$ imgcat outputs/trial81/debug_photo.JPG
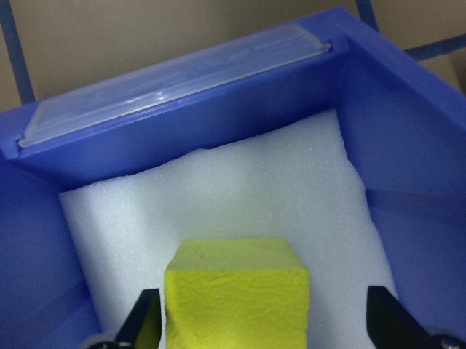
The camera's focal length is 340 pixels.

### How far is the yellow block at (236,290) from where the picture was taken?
~0.134 metres.

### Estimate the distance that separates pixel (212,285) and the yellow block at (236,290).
~0.010 metres.

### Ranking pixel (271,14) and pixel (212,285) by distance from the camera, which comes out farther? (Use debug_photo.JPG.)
Pixel (271,14).

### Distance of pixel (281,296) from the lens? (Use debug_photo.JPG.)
~0.134 metres.

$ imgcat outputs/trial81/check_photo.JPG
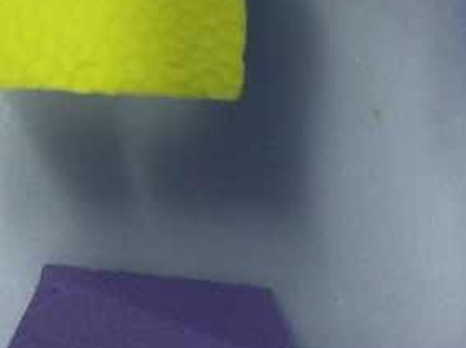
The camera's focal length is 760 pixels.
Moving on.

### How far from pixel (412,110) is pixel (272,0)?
~0.049 metres.

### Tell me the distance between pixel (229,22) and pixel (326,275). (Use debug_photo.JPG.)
~0.164 metres.

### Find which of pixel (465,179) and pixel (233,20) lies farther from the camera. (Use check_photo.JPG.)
Pixel (465,179).

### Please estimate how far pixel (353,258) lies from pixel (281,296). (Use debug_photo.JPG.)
~0.078 metres.

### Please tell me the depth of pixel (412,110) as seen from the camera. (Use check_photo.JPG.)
~0.207 metres.

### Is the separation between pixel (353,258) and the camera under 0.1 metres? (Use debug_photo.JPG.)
No.

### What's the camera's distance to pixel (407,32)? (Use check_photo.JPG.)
~0.202 metres.

